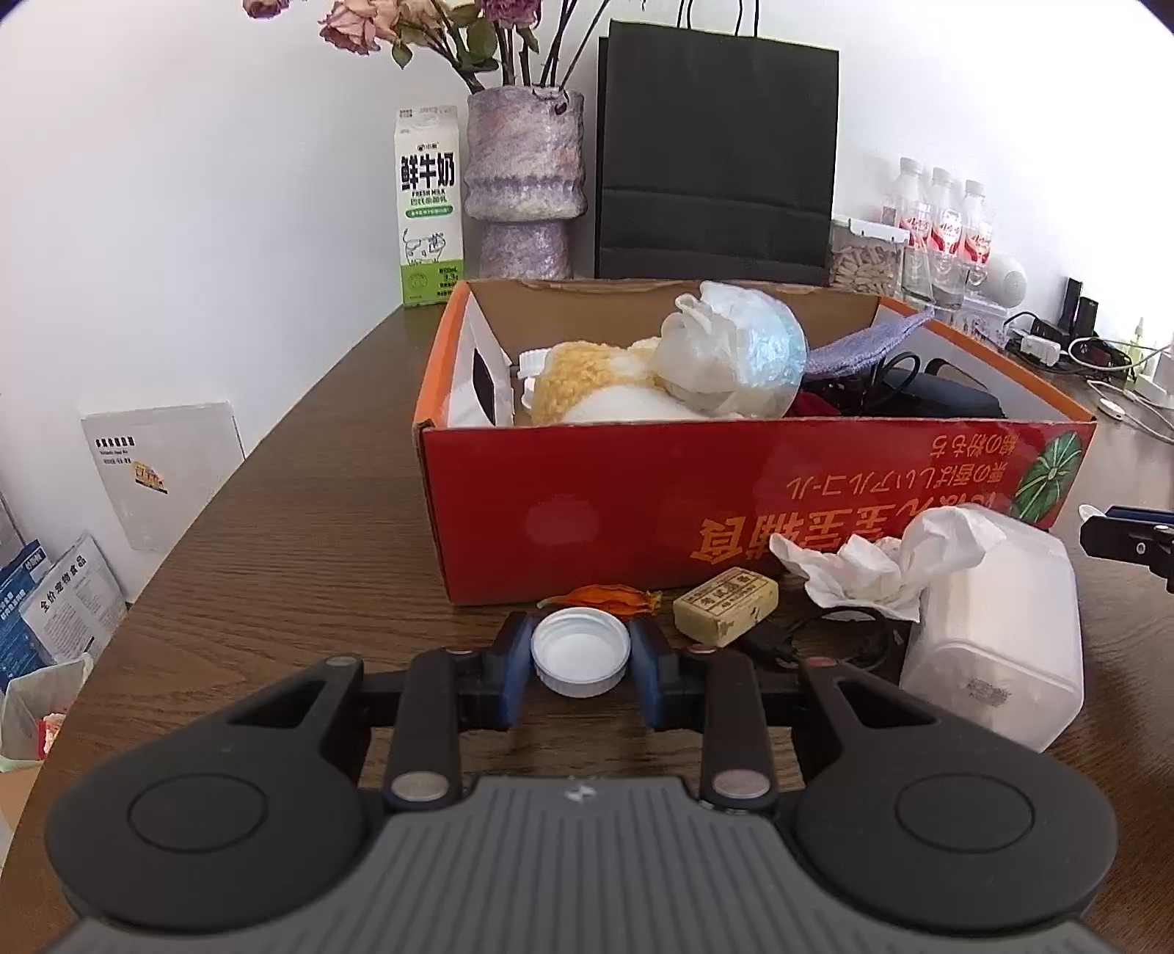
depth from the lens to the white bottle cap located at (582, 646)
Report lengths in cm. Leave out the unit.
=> 13.4
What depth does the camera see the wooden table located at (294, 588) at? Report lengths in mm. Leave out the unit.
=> 197
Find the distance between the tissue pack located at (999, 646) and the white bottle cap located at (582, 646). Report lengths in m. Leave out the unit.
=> 0.118
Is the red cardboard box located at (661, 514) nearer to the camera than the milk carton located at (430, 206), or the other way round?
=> red cardboard box
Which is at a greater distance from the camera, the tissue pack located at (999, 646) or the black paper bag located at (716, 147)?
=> black paper bag
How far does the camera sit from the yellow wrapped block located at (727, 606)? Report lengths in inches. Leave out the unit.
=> 6.6
